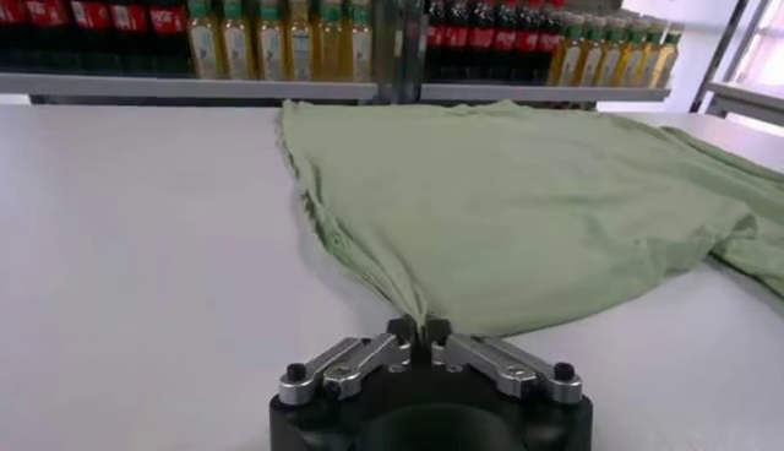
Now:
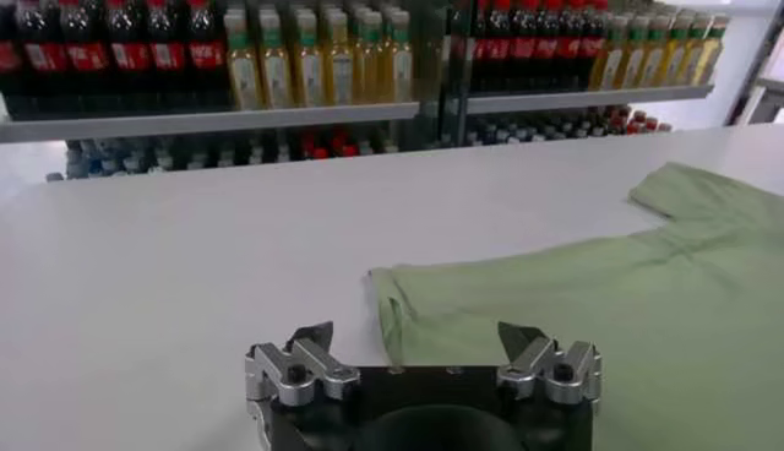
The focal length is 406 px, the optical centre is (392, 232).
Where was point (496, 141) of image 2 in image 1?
hidden
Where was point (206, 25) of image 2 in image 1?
out of view
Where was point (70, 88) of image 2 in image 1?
[28, 42]
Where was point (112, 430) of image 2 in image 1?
out of view
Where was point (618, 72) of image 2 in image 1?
[576, 70]
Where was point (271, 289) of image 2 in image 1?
[147, 196]
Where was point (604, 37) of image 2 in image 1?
[562, 34]
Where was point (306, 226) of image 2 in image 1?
[204, 155]
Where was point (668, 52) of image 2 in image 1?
[625, 53]
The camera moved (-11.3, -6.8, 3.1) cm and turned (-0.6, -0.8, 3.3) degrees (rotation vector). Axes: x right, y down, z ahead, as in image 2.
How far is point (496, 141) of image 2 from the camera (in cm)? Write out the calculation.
Match in image 1: hidden, so can't triangulate
Estimated depth: about 121.0 cm
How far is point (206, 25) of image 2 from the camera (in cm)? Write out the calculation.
Match in image 1: out of view, so can't triangulate
Estimated depth: about 81.3 cm
